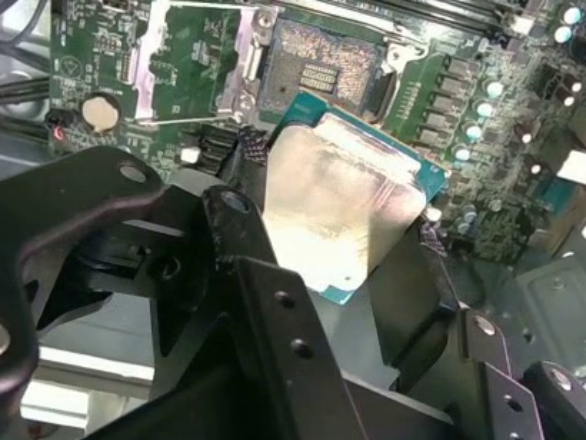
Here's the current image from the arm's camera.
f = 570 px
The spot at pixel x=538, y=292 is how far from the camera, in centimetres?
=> 30.8 centimetres
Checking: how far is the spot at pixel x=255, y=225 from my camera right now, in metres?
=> 0.109 metres
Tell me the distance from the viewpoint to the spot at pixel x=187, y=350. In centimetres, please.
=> 9.7 centimetres
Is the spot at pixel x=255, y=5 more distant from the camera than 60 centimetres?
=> no
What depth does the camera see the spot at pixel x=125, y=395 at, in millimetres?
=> 232 millimetres
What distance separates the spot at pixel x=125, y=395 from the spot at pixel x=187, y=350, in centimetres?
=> 15.4 centimetres
